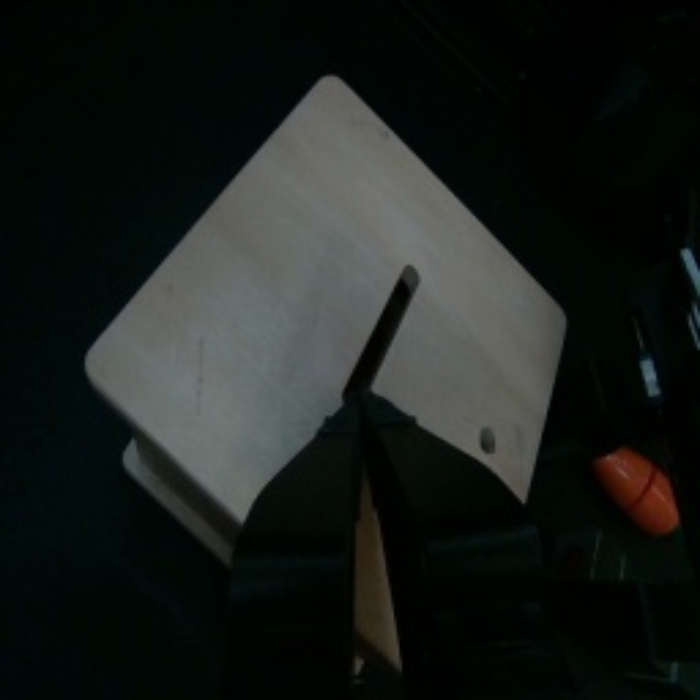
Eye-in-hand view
what depth is point [170, 550] at -> 0.219 meters
Please verify whether the lens is less than 0.13 meters from point [291, 561]. -> Yes
What distance is point [4, 277] from the camera at? -> 0.230 meters
please estimate depth for point [200, 589] -> 0.217 meters
Give me the depth of point [154, 589]. -> 0.212 meters
